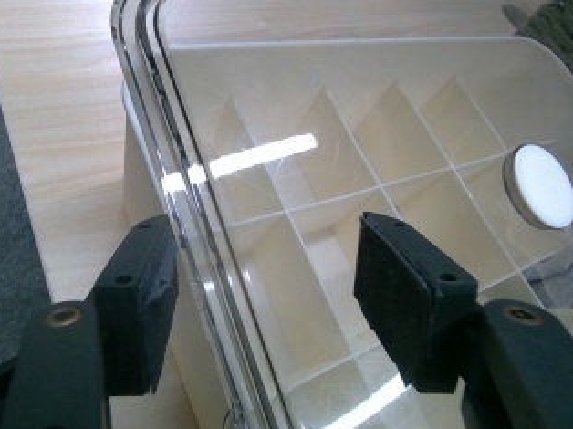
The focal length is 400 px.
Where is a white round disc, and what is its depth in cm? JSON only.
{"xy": [542, 183], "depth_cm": 14.7}
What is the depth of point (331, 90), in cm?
21.9
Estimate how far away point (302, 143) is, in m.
0.23
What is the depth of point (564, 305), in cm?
19.0
